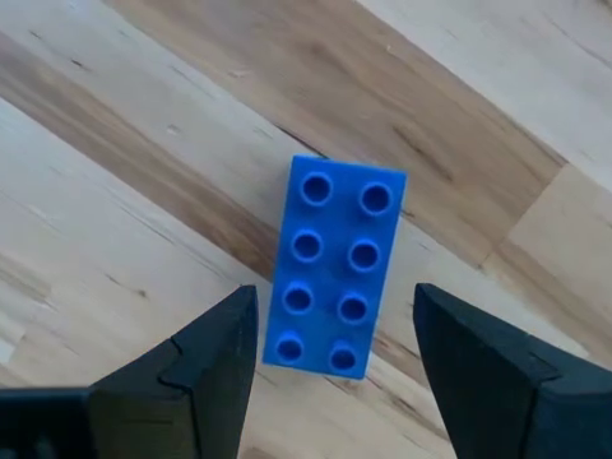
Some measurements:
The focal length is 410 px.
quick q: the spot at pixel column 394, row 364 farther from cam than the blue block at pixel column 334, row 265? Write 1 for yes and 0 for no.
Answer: 1
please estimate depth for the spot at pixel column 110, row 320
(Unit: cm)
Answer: 14.8 cm.
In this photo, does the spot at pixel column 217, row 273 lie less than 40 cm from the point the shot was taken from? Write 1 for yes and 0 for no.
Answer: 1
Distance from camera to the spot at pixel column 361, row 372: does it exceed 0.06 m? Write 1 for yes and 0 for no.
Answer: 1
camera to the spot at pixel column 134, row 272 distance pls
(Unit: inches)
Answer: 5.7 in.
